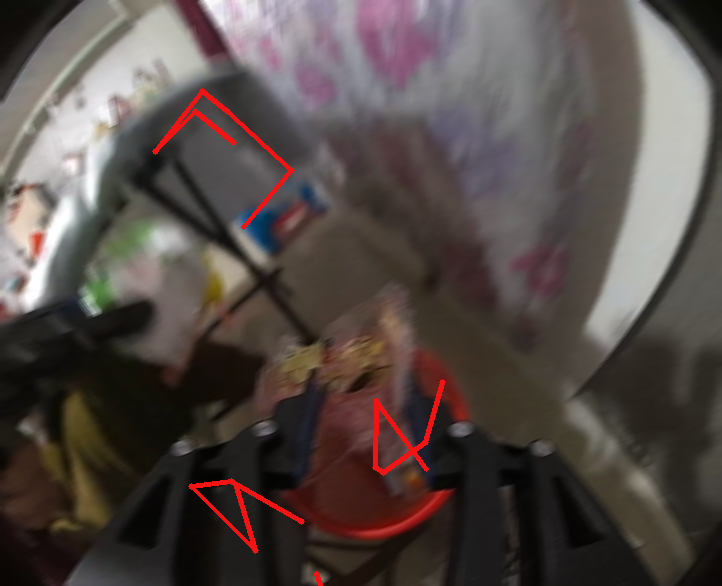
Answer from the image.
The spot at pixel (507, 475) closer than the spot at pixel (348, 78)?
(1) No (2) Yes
(2)
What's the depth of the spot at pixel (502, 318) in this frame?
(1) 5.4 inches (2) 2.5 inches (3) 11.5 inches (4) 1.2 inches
(3)
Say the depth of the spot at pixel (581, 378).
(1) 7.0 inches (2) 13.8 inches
(2)
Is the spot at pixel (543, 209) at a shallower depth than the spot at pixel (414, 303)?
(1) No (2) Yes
(2)
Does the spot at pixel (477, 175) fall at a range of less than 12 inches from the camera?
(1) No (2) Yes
(2)
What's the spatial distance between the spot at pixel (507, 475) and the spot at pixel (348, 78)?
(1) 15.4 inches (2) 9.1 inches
(1)
